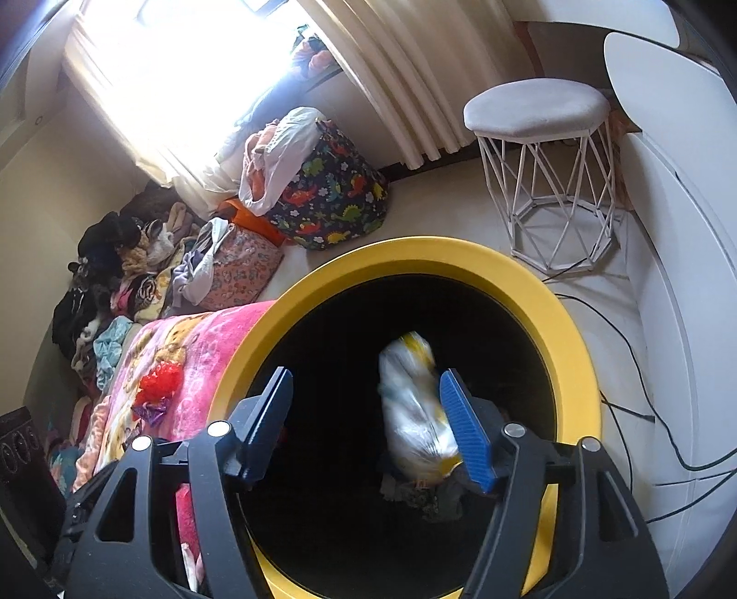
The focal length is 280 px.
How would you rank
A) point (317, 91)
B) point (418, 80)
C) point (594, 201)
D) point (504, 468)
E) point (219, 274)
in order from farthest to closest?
point (219, 274)
point (317, 91)
point (418, 80)
point (594, 201)
point (504, 468)

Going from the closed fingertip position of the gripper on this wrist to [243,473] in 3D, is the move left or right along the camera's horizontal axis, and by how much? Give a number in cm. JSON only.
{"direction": "left", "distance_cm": 3.5}

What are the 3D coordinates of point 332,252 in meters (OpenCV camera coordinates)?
(-0.161, -0.231, 1.293)

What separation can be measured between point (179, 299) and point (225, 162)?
0.88 metres

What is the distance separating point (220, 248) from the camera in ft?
4.30

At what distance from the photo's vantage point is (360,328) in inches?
9.75

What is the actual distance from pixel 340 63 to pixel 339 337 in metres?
1.09

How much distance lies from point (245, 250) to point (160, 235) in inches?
26.29

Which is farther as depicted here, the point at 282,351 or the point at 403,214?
the point at 403,214

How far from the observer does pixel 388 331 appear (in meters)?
0.24

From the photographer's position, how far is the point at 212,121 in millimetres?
1372

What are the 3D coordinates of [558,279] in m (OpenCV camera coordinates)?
(0.519, -0.063, 0.641)

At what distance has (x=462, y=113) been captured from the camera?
90.0 cm

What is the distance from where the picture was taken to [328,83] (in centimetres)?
96.8

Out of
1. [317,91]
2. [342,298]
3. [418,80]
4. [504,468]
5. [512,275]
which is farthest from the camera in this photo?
[317,91]

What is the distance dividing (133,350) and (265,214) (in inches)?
30.67

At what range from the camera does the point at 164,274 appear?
1448mm

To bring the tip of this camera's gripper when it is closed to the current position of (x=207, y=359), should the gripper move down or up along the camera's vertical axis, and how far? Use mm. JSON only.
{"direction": "down", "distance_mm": 38}

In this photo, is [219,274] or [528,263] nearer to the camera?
[528,263]

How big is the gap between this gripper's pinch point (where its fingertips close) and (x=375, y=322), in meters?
0.12

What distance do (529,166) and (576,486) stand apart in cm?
115.9

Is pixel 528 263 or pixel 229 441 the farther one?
pixel 528 263

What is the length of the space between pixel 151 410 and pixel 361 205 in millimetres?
1043

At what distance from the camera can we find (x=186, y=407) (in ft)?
0.95

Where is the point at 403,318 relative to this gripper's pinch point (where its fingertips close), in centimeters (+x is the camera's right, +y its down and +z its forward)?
(2.8, -2.4, 10.1)

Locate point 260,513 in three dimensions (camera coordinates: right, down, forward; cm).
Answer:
(-8.5, 16.7, 16.6)

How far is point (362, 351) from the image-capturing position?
0.26 meters
